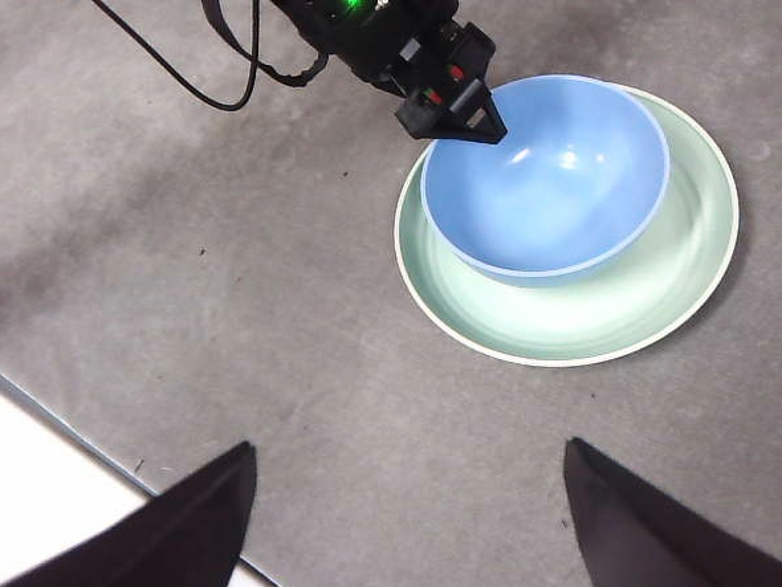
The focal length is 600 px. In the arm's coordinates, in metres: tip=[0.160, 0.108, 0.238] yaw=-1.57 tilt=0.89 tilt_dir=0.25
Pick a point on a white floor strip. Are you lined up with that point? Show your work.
White floor strip: at (55, 492)
Where the gripper would land if lowered straight down: (530, 564)
Offset right in the image ~ -0.304 m
Offset up in the image ~ 0.047 m
Image right, in the arm's axes = (cos(yaw), sin(yaw)) = (cos(-1.57), sin(-1.57)) = (0.001, -1.000)
Image up, in the arm's axes = (-sin(yaw), cos(yaw)) = (1.000, 0.001)
Move = offset right * image right + offset up * image up = -0.304 * (0.001, -1.000) + 0.047 * (1.000, 0.001) = (0.047, 0.304) m
Target = tip + move = (0.160, 0.108) + (0.047, 0.304) = (0.207, 0.412) m
Distance to move = sqrt(0.047**2 + 0.304**2) = 0.308 m
Lined up (within 0.02 m)? 0.308 >= 0.02, so no
